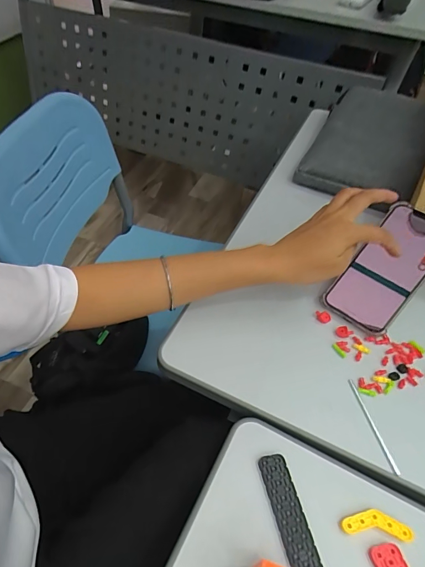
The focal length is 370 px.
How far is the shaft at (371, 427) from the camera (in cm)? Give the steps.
Endpoints: (349, 379), (399, 476)
Actual size: about 11.2 cm
Apparent size = sqrt((399 - 349)^2 + (476 - 379)^2) = 109 px
Depth = focal length * actual size / apparent size = 370 * 11.2 / 109 = 38.0 cm
